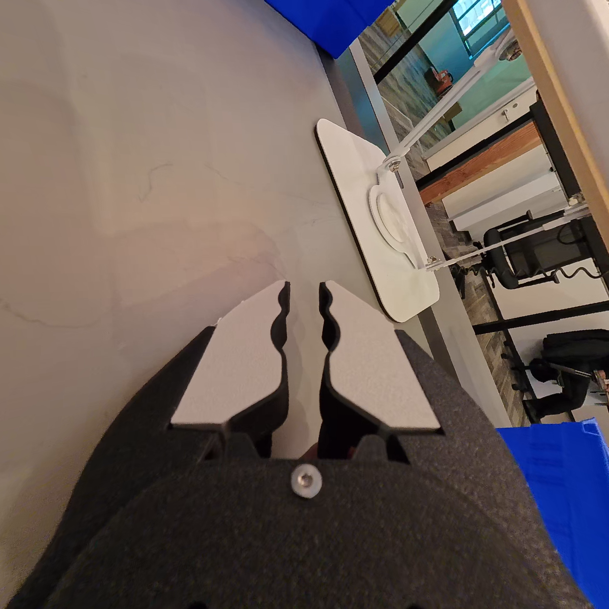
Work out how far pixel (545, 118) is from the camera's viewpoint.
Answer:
106.3 centimetres, roughly.
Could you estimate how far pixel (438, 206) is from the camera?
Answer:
Its depth is about 331.0 centimetres.
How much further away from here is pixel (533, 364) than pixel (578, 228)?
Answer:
Roughly 218.6 centimetres farther from the camera.
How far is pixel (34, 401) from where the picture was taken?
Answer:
I'd estimate 8.2 centimetres.
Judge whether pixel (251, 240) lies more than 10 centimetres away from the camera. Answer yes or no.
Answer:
Yes.
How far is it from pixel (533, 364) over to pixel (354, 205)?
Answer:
I get 431.0 centimetres.
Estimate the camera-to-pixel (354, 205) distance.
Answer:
I'd say 25.7 centimetres.
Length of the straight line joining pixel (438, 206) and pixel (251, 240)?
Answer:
I get 381.2 centimetres.
